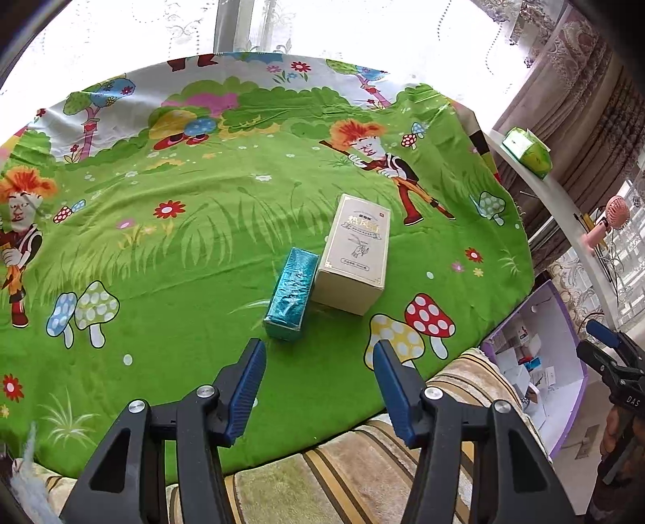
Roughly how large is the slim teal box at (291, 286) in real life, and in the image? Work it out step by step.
Actual size ≈ 7.5 cm
Edge pixels: (279, 338), (301, 249)
Size in the image = √((301 − 279)² + (338 − 249)²) = 92 px
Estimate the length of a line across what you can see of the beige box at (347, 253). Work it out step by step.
Actual size ≈ 5.0 cm
Edge pixels: (325, 246), (385, 265)
Size in the image = √((385 − 325)² + (265 − 246)²) = 63 px
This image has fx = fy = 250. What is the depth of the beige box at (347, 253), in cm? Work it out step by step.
Distance = focal length × actual size ÷ size in the image = 250 × 5.0 ÷ 63 = 19.8 cm
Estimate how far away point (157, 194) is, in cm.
25.3
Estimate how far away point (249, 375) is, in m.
0.092
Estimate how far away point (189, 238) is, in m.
0.229
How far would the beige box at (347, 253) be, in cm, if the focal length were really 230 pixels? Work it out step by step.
Distance = focal length × actual size ÷ size in the image = 230 × 5.0 ÷ 63 = 18.3 cm
